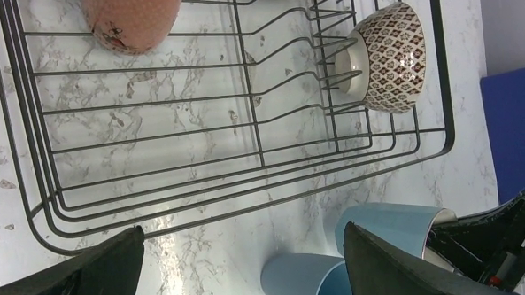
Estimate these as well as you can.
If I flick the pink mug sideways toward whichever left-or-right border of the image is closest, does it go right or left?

left

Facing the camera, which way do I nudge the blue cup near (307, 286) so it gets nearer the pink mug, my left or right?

right

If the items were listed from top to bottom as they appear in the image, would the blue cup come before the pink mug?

no

